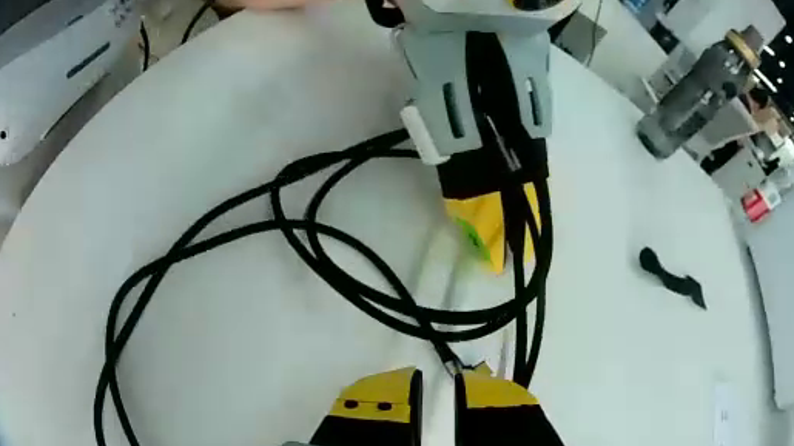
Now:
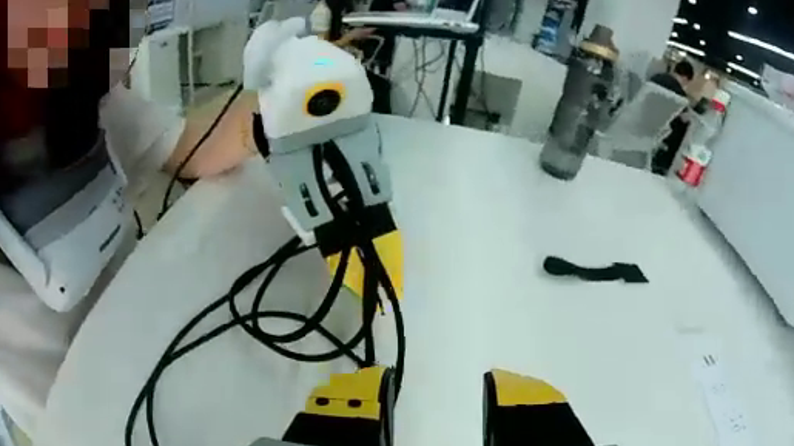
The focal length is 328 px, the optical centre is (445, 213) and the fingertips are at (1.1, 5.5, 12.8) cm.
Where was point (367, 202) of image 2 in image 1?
[527, 134]
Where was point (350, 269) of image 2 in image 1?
[483, 214]
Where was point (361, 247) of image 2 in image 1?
[505, 193]
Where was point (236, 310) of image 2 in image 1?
[281, 209]
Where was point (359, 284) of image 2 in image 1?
[496, 239]
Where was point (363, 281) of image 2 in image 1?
[502, 237]
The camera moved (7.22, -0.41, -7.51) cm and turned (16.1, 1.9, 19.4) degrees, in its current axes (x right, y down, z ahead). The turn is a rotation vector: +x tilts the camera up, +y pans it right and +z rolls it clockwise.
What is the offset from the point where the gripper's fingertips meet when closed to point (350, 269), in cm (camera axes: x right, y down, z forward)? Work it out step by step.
Match in image 1: (483, 214)
Lens distortion: small
Without the rotation = (483, 214) rotated by (-16.1, -1.9, -19.4) degrees = (487, 295)
Disparity in x = 487 - 350 = 137 px
Pixels from centre = 487 - 445 = 42 px
Depth = (focal length × move right - pixels from centre × move ahead) / disparity = (328 × 7.22 - 42 × (-7.51)) / 137 = (2368.16 - (-315.42)) / 137 = 2683.58 / 137 = 19.6 cm
Right of the camera ≈ -5.9 cm
Down from the camera ≈ 3.5 cm
Offset = (right, down, depth) - fingertips = (-5.9, 3.5, 19.6) - (1.1, 5.5, 12.8) = (-7.0, -2.0, 6.8) cm
Between the fingers? no
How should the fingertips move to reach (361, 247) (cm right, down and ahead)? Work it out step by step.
Match in image 1: (505, 193)
Lens distortion: small
Without the rotation = (505, 193) rotated by (-16.1, -1.9, -19.4) degrees = (500, 267)
Disparity in x = 500 - 361 = 139 px
Pixels from centre = 500 - 445 = 55 px
Depth = (focal length × move right - pixels from centre × move ahead) / disparity = (328 × 7.22 - 55 × (-7.51)) / 139 = (2368.16 - (-413.05)) / 139 = 2781.21 / 139 = 20.0 cm
Right of the camera ≈ -5.3 cm
Down from the camera ≈ 2.2 cm
Offset = (right, down, depth) - fingertips = (-5.3, 2.2, 20.0) - (1.1, 5.5, 12.8) = (-6.4, -3.3, 7.2) cm
Between the fingers? no
